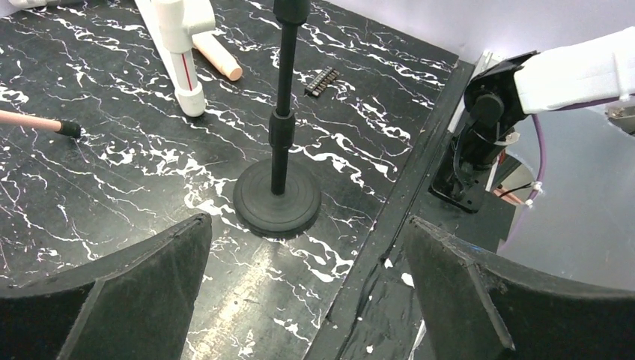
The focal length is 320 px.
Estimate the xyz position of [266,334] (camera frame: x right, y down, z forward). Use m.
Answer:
(-0.045, 0.151, 0.324)

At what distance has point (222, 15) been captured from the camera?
0.618 m

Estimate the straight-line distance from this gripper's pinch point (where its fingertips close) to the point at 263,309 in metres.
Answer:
0.223

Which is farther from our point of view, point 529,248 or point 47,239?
point 529,248

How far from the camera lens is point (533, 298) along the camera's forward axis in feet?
0.209

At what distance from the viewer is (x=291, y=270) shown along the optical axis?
362 millimetres

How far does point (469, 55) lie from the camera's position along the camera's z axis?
0.655 meters

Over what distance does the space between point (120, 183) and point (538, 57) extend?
502mm

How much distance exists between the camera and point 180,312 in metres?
0.115

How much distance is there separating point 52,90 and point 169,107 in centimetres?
17.1

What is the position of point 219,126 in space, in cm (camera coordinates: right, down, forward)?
(-13.3, -8.1, 46.4)

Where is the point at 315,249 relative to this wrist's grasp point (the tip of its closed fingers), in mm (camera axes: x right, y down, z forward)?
(7, 60, 230)

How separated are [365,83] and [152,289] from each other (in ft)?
1.709

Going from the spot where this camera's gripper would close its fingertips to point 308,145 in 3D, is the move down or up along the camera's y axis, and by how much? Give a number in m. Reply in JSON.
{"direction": "up", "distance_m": 0.071}

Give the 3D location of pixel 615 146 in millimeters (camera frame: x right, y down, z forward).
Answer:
(512, -61, 539)

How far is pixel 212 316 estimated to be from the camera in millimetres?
326

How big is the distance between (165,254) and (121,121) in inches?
16.66

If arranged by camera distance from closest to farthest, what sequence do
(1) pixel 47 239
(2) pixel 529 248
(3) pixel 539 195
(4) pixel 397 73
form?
(1) pixel 47 239 → (2) pixel 529 248 → (3) pixel 539 195 → (4) pixel 397 73

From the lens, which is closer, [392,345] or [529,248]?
[392,345]

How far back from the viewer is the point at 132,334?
0.279 ft

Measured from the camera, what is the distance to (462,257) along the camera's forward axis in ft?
0.309

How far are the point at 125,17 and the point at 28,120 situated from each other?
31.2 cm

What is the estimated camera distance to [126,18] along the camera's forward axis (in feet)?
1.900

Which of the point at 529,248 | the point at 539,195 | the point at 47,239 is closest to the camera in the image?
the point at 47,239

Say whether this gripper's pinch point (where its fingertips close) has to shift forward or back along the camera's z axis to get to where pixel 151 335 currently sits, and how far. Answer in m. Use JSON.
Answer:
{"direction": "back", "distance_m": 0.054}

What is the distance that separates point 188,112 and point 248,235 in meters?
0.201

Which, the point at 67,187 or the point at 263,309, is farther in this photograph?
the point at 67,187
